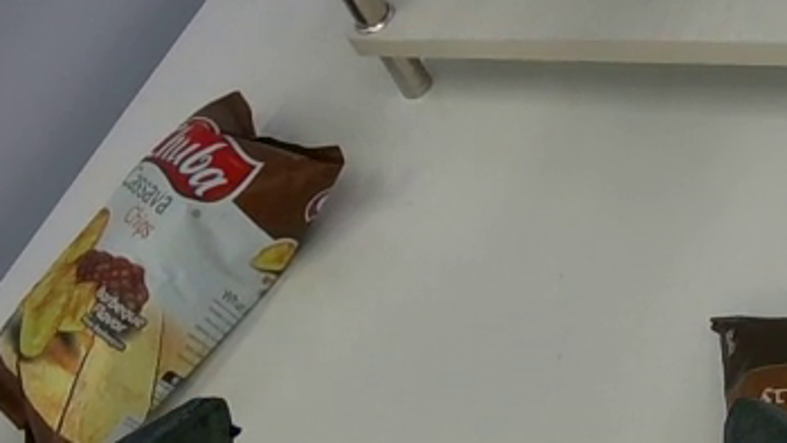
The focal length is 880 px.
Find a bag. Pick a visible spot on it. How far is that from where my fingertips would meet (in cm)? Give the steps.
Where the fingertips would meet: at (472, 423), depth ≈ 14.9 cm
Bag: at (201, 225), depth ≈ 54.4 cm
Ahead = object depth − fingertip depth = 54.4 − 14.9 = 39.5 cm
Right of the fingertips ≈ -17.3 cm
Down from the fingertips ≈ -7.1 cm
Straight-line distance = √(ahead² + right² + down²) = √(39.5² + (-17.3)² + (-7.1)²) = 43.7 cm
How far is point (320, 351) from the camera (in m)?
0.545
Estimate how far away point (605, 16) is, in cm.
50.2
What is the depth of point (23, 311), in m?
0.582
